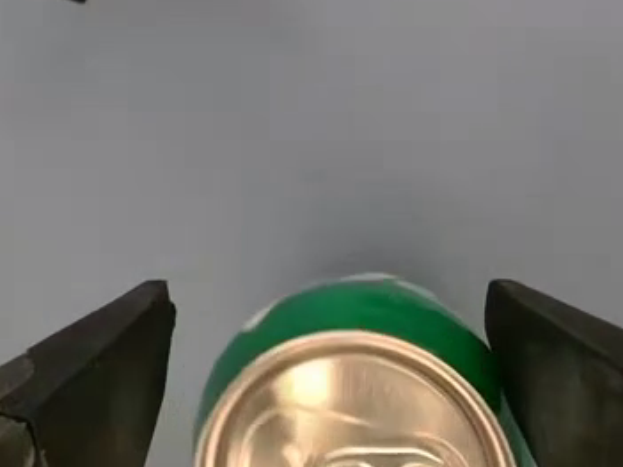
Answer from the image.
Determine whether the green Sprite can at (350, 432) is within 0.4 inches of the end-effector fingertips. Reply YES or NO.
NO
